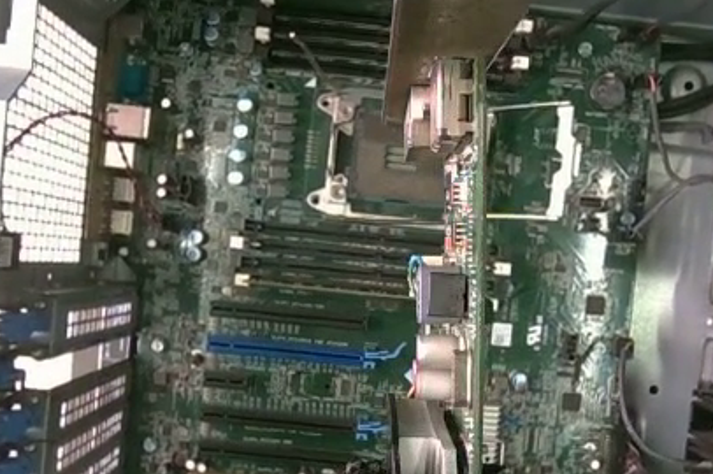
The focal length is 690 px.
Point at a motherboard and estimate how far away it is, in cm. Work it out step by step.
Position in the image: (276, 220)
Edges: (118, 260), (629, 297)
Apparent span = √((629 - 118)² + (297 - 260)²) = 512 px
True span ≈ 29.7 cm
Depth = focal length × true span / apparent span = 690 × 29.7 / 512 = 40.0 cm
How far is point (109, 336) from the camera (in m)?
0.36
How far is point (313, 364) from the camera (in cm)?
40.1
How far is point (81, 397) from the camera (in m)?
0.33
